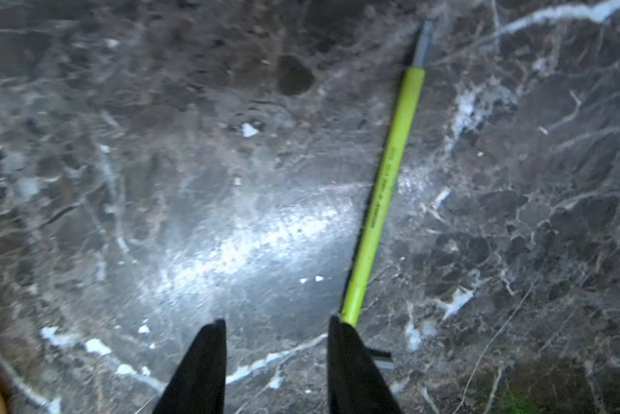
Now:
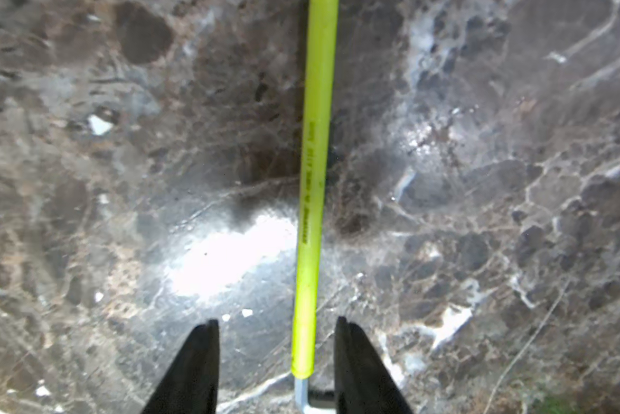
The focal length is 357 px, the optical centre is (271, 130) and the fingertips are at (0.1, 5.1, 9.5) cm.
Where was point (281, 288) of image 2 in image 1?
[347, 262]
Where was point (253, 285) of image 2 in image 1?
[328, 258]
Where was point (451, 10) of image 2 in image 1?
[485, 93]
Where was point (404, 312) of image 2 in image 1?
[428, 289]
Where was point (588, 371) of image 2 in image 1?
[544, 347]
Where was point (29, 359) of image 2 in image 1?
[141, 301]
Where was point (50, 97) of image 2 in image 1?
[221, 106]
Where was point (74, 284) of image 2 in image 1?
[197, 243]
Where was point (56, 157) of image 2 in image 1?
[212, 148]
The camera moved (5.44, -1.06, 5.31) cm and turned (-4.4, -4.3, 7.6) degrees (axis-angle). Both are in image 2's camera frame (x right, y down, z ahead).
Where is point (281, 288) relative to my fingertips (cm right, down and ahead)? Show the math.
Match in image 1: (347, 262)
Lens distortion: small
With the camera's turn undone = (347, 262) rotated by (4.4, 4.3, -7.6) degrees = (388, 221)
Shift in x = 388 - 281 = 107 px
Pixels from centre = 388 - 271 = 117 px
Depth = (focal length · move right - pixels from centre · move ahead) / shift = (357 · 5.44 - 117 · 5.31) / 107 = (1942.08 - 621.27) / 107 = 1320.81 / 107 = 12.3 cm
Right of the camera ≈ 0.4 cm
Down from the camera ≈ 5.1 cm
Offset = (right, down, depth) - fingertips = (0.4, 5.1, 12.3) - (0.1, 5.1, 9.5) = (0.3, 0.0, 2.8) cm
Would the fingertips close on that exact spot? no
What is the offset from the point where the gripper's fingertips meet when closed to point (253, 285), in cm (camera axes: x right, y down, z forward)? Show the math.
Match in image 1: (328, 258)
Lens distortion: small
With the camera's turn undone = (328, 258) rotated by (4.4, 4.3, -7.6) degrees = (369, 219)
Shift in x = 369 - 253 = 116 px
Pixels from centre = 369 - 271 = 98 px
Depth = (focal length · move right - pixels from centre · move ahead) / shift = (357 · 5.44 - 98 · 5.31) / 116 = (1942.08 - 520.38) / 116 = 1421.7 / 116 = 12.3 cm
Right of the camera ≈ -0.6 cm
Down from the camera ≈ 4.9 cm
Offset = (right, down, depth) - fingertips = (-0.6, 4.9, 12.3) - (0.1, 5.1, 9.5) = (-0.7, -0.2, 2.8) cm
Would the fingertips close on that exact spot? no
